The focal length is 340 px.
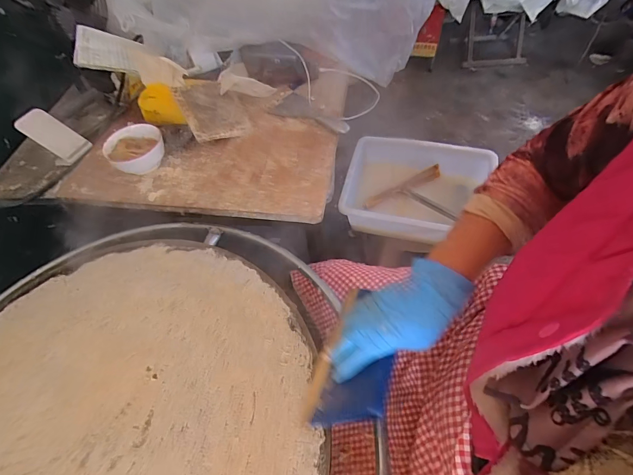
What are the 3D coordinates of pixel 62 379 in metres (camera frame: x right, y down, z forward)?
(-0.346, 0.193, 0.459)

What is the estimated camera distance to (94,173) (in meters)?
0.737

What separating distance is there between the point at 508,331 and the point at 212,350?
38.7 centimetres

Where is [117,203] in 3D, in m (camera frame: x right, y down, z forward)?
(-0.408, -0.070, 0.690)

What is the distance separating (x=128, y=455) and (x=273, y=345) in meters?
0.210

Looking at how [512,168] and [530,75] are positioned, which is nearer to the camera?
[512,168]

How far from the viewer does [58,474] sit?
399 mm

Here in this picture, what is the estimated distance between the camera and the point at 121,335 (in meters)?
0.491

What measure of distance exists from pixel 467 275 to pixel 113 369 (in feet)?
1.550

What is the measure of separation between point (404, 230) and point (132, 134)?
64.4 cm

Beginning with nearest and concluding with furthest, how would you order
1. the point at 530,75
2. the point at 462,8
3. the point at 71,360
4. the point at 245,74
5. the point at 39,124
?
the point at 71,360 < the point at 39,124 < the point at 245,74 < the point at 462,8 < the point at 530,75

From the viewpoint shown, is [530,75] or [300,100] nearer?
[300,100]

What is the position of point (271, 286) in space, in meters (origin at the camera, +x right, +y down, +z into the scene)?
(-0.069, 0.075, 0.522)

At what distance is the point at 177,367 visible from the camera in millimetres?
463

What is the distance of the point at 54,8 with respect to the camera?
841 millimetres

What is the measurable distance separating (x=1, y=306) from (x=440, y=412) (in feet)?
2.213

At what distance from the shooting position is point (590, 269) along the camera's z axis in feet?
0.569

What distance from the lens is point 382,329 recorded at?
34.8 cm

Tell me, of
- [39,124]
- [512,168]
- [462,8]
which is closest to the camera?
[512,168]

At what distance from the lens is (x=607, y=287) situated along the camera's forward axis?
0.531ft

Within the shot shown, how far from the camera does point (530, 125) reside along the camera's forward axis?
4.906 feet

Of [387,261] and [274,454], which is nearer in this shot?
[274,454]

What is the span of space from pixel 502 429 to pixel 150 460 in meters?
0.389
